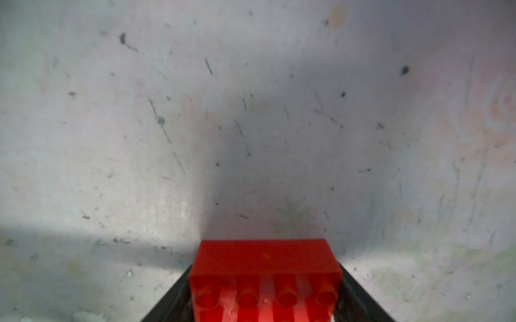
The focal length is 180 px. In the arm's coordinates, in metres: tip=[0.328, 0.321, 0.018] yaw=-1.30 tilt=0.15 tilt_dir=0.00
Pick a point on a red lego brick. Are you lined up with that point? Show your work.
Red lego brick: pixel (265, 262)
Going straight down, the gripper lands at: (261, 270)
Gap right in the picture: about 0.002 m
Gap up in the picture: about 0.017 m
Picture right, in the arm's axes = (cos(yaw), sin(yaw)) = (cos(-1.30), sin(-1.30)) = (0.267, -0.964)
Picture up, in the arm's axes = (-sin(yaw), cos(yaw)) = (0.964, 0.267)
Move = gap right * picture right + gap up * picture up = 0.002 * (0.267, -0.964) + 0.017 * (0.964, 0.267) = (0.017, 0.003) m
New position = tip + move = (0.328, 0.321) + (0.017, 0.003) = (0.345, 0.324) m
Distance to move = sqrt(0.017^2 + 0.003^2) = 0.017 m
Lined up (within 0.02 m)? 0.017 < 0.02, so yes
